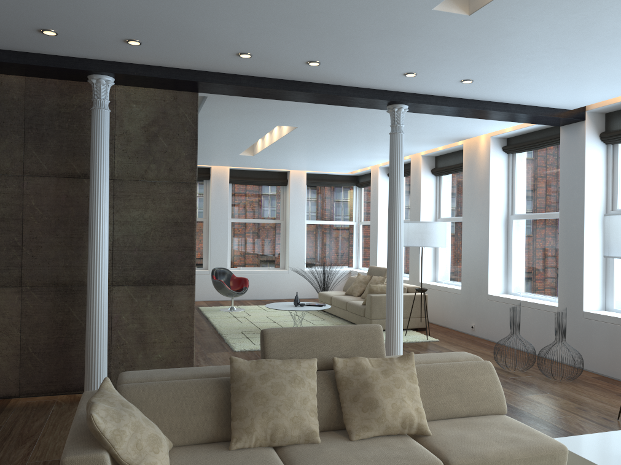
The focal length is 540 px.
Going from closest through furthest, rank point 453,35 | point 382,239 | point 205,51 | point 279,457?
point 279,457
point 453,35
point 205,51
point 382,239

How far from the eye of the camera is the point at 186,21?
3.82 m

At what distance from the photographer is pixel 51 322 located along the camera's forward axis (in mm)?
4990

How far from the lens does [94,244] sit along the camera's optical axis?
15.8 feet

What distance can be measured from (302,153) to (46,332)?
590cm

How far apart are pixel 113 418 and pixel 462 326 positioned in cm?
707

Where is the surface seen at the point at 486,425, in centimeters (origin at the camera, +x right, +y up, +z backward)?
(105, -115, -324)

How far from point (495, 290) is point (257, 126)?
13.8ft

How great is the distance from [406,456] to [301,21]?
2860 millimetres

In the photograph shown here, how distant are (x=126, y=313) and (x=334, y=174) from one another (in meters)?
8.72

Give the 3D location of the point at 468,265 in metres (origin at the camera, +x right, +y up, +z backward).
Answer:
(2.47, -0.51, -8.48)

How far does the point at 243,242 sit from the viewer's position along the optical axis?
501 inches

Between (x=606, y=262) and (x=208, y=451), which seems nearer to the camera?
(x=208, y=451)

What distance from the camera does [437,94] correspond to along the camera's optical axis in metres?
5.68

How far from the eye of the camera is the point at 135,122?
521 centimetres

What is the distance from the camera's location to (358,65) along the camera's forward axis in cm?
476

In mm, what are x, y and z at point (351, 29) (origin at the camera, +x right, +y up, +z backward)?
(297, 1464, -3928)

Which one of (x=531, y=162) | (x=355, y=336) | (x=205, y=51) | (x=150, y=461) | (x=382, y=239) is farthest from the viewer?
(x=382, y=239)

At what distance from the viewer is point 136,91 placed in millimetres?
5215

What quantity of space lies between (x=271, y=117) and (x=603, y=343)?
4690 millimetres

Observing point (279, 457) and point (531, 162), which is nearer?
point (279, 457)

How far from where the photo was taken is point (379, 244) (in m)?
11.7

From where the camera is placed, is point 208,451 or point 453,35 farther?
point 453,35
